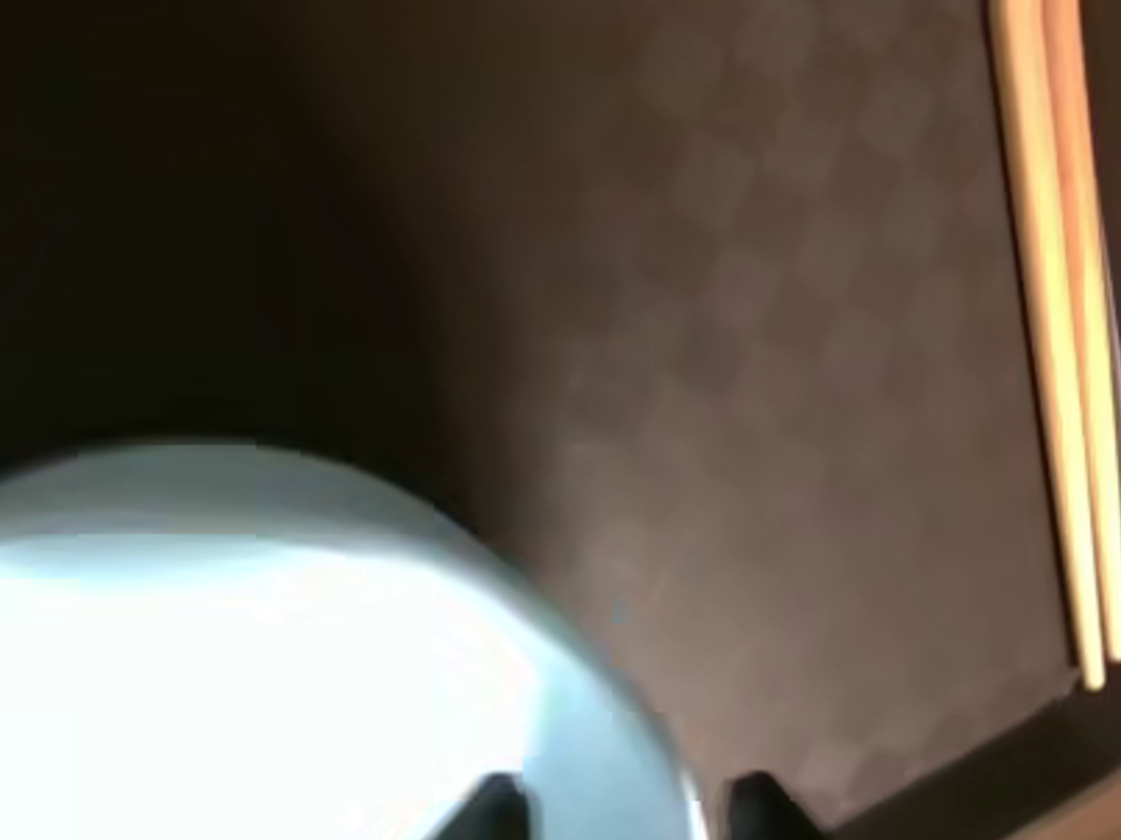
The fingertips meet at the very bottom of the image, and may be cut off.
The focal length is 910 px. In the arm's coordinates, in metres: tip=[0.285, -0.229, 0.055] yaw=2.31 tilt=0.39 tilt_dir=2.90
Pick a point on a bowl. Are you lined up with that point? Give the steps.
Bowl: pixel (140, 693)
Where the gripper would land: (509, 641)
Gap right in the image ≈ -0.052 m
Gap up in the image ≈ 0.000 m
Image right, in the arm's axes = (cos(yaw), sin(yaw)) = (cos(2.31), sin(2.31)) = (-0.674, 0.739)
Image up, in the arm's axes = (-sin(yaw), cos(yaw)) = (-0.739, -0.674)
Move = gap right × image right + gap up × image up = -0.052 × (-0.674, 0.739) + 0.000 × (-0.739, -0.674) = (0.035, -0.038) m
Target = tip + move = (0.285, -0.229) + (0.035, -0.038) = (0.320, -0.267) m
Length of the move = √(0.035² + (-0.038)²) = 0.052 m
Lined up (within 0.02 m)? 0.052 ≥ 0.02, so no
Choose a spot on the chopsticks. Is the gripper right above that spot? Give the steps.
Chopsticks: pixel (1058, 307)
Where the gripper would land: (509, 641)
Gap right in the image ≈ 0.107 m
Gap up in the image ≈ 0.051 m
Image right, in the arm's axes = (cos(yaw), sin(yaw)) = (cos(2.31), sin(2.31)) = (-0.674, 0.739)
Image up, in the arm's axes = (-sin(yaw), cos(yaw)) = (-0.739, -0.674)
Move = gap right × image right + gap up × image up = 0.107 × (-0.674, 0.739) + 0.051 × (-0.739, -0.674) = (-0.110, 0.045) m
Target = tip + move = (0.285, -0.229) + (-0.110, 0.045) = (0.175, -0.184) m
Length of the move = √((-0.110)² + 0.045²) = 0.119 m
Lined up (within 0.02 m)? 0.119 ≥ 0.02, so no
